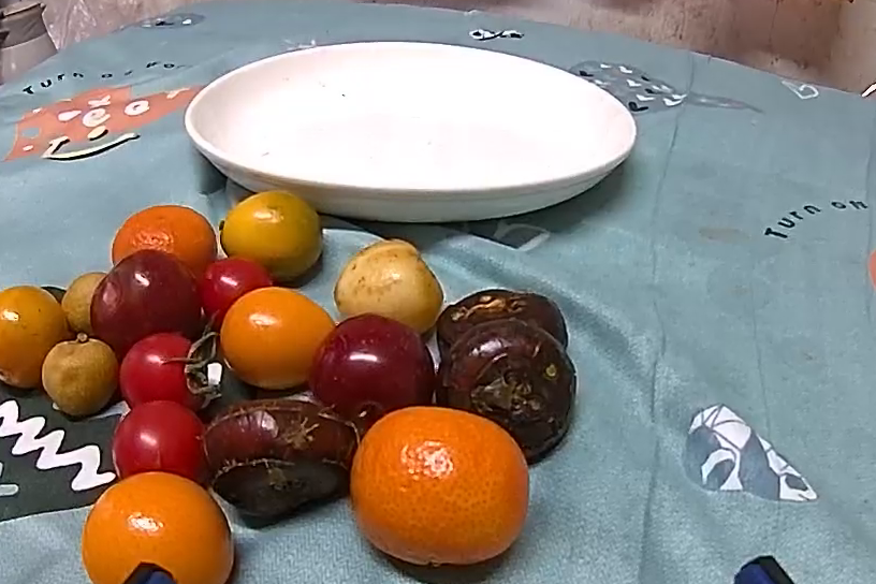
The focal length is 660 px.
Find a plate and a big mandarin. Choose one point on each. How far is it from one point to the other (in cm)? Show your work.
Plate: at (410, 134), depth ≈ 38.2 cm
Big mandarin: at (439, 485), depth ≈ 15.3 cm
Gap in the image plane ≈ 17.3 cm
Depth gap = 38.2 - 15.3 = 22.9 cm
Total distance = √(gap in the image plane² + depth gap²) = √(17.3² + 22.9²) = 28.7 cm
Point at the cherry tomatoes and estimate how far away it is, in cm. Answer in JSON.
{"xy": [160, 370], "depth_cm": 19.4}
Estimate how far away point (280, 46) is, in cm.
48.7
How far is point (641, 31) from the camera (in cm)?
102.3
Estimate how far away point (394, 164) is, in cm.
34.7
